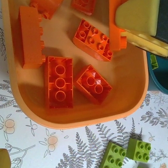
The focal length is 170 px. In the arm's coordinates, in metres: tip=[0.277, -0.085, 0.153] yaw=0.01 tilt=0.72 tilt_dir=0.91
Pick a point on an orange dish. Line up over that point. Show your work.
Orange dish: pixel (80, 120)
Spot straight below the gripper: (40, 129)
Gap right in the picture ~ 0.027 m
Gap up in the picture ~ 0.014 m
Picture right, in the arm's axes = (cos(yaw), sin(yaw)) = (cos(0.01), sin(0.01)) = (1.000, 0.010)
Picture up, in the arm's axes = (-sin(yaw), cos(yaw)) = (-0.010, 1.000)
Move = gap right * picture right + gap up * picture up = 0.027 * (1.000, 0.010) + 0.014 * (-0.010, 1.000) = (0.027, 0.014) m
New position = tip + move = (0.277, -0.085) + (0.027, 0.014) = (0.304, -0.071) m
Distance to move = sqrt(0.027**2 + 0.014**2) = 0.030 m
Already lined up (within 0.02 m)? 0.030 >= 0.02, so no
